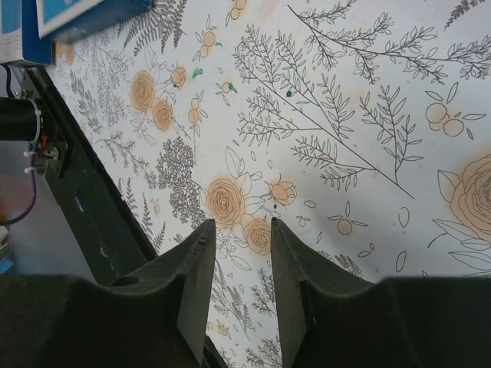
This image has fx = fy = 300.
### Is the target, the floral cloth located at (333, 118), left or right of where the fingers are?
For the floral cloth located at (333, 118), it's right.

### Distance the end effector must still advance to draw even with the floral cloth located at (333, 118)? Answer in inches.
2.6 inches from the fingertips.

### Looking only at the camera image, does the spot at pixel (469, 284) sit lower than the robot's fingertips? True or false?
True.

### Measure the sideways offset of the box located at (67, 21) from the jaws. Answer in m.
Approximately 0.185 metres left.

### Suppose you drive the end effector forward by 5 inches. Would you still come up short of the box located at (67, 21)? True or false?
true

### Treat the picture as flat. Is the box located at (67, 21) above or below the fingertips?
In the picture, the box located at (67, 21) is above the fingertips.

